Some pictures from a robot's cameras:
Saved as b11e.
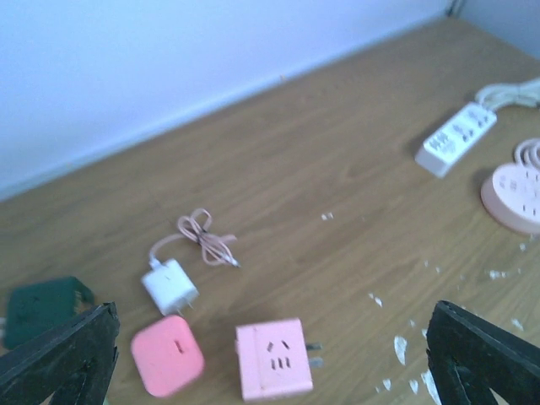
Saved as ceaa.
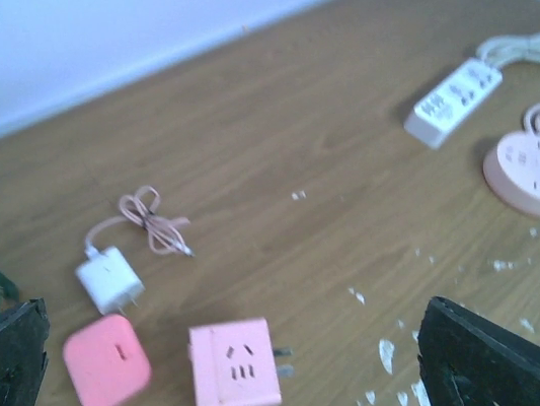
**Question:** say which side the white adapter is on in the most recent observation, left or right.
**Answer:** left

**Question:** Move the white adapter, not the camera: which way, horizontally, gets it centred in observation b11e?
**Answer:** right

